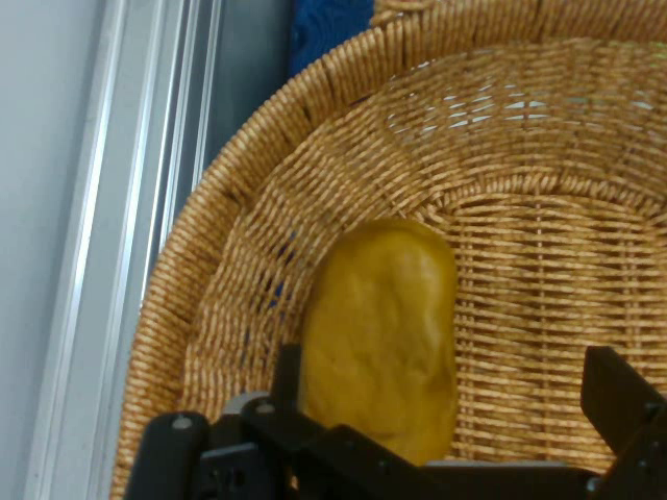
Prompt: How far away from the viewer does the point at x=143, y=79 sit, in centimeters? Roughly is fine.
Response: around 41cm

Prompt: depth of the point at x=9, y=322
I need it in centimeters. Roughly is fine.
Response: around 35cm

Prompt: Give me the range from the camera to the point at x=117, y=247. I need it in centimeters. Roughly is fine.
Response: around 38cm

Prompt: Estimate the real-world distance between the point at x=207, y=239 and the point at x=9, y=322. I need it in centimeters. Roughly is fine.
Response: around 19cm

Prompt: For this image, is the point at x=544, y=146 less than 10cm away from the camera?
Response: no

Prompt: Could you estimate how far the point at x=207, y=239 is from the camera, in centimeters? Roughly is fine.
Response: around 22cm

